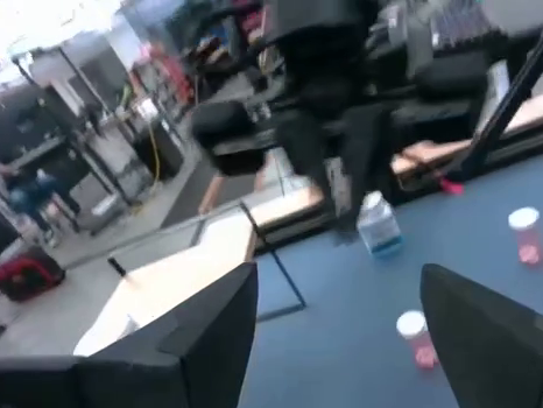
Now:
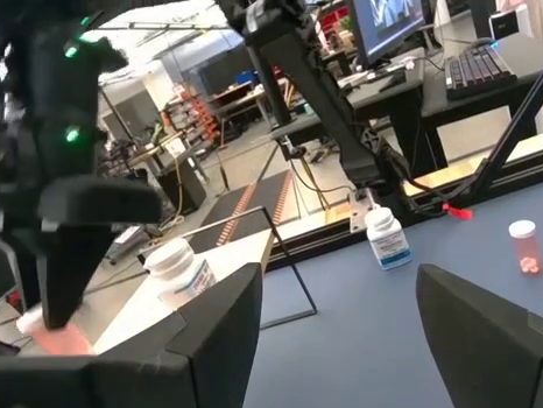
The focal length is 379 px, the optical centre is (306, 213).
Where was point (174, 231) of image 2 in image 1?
[153, 199]
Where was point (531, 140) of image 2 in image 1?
[528, 105]
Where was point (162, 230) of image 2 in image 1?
[141, 198]
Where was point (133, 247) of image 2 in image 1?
[112, 218]
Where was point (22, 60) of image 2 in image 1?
moved
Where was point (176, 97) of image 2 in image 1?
[144, 55]
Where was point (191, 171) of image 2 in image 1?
[166, 136]
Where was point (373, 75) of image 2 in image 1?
hidden
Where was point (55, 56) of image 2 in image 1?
moved
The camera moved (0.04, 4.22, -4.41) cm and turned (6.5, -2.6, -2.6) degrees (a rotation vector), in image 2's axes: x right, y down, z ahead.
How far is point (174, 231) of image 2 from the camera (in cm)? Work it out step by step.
In image 1: (153, 199)
Lens distortion: small
Corrected for the turn = (153, 199) rotated by (-6.5, 2.6, 2.6) degrees = (172, 235)
Disparity in y = 235 - 231 = 4 px, too small to triangulate
Depth ~ 397.5 cm
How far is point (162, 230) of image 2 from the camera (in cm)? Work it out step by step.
In image 1: (141, 198)
Lens distortion: small
Corrected for the turn = (141, 198) rotated by (-6.5, 2.6, 2.6) degrees = (161, 234)
Disparity in y = 234 - 230 = 4 px, too small to triangulate
Depth ~ 415.9 cm
